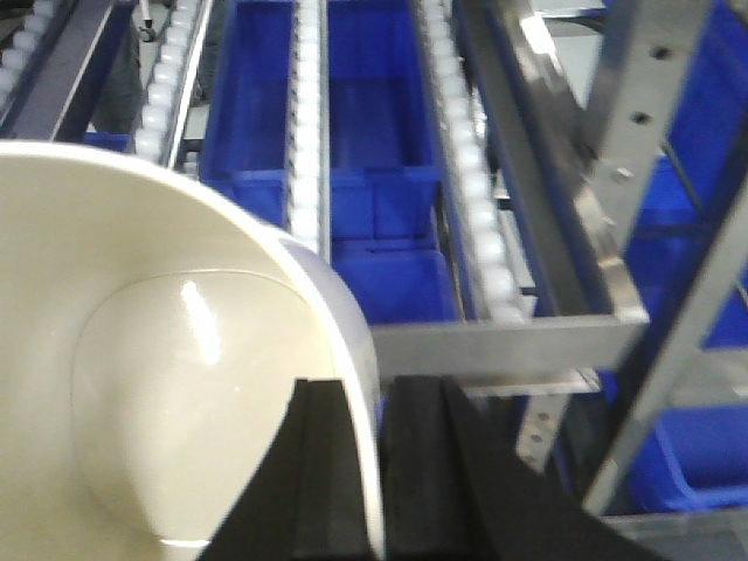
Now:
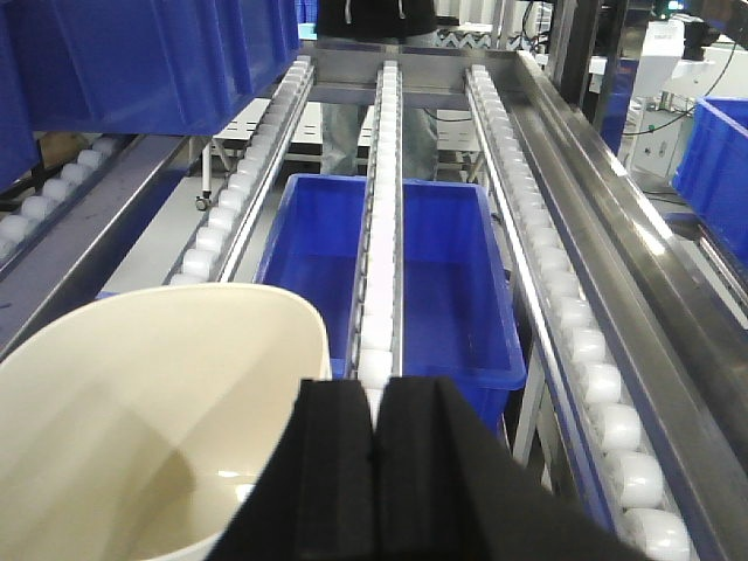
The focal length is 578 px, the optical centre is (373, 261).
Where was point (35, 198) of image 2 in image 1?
[10, 49]
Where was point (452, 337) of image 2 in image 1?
[393, 144]
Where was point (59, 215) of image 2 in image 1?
[35, 64]
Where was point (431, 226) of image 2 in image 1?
[369, 41]
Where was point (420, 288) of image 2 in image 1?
[363, 102]
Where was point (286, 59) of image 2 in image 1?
out of view
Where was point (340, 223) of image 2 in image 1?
[284, 45]
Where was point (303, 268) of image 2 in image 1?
[254, 92]
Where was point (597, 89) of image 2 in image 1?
out of view
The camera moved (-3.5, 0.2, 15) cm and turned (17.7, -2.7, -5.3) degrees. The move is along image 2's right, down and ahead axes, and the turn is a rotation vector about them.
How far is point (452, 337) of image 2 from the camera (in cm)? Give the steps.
Match in image 1: (393, 144)
Lens distortion: small
With the camera's turn undone = (393, 144) rotated by (-17.7, 2.7, 5.3) degrees = (422, 328)
Parallax in x = 422 - 452 = -30 px
Pixels from centre = 422 - 373 = 49 px
Depth = (focal length * move right - pixels from centre * move ahead) / parallax = (578 * (-3.5) - 49 * 15) / (-30) = (-2023 - 735) / (-30) = -2758 / (-30) = 91.9 cm
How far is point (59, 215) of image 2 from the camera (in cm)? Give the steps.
Match in image 1: (35, 64)
Lens distortion: small
With the camera's turn undone = (35, 64) rotated by (-17.7, 2.7, 5.3) degrees = (99, 226)
Parallax in x = 99 - 59 = 40 px
Pixels from centre = 99 - 373 = -274 px
Depth = (focal length * move right - pixels from centre * move ahead) / parallax = (578 * (-3.5) - (-274) * 15) / 40 = (-2023 - (-4110)) / 40 = 2087 / 40 = 52.2 cm
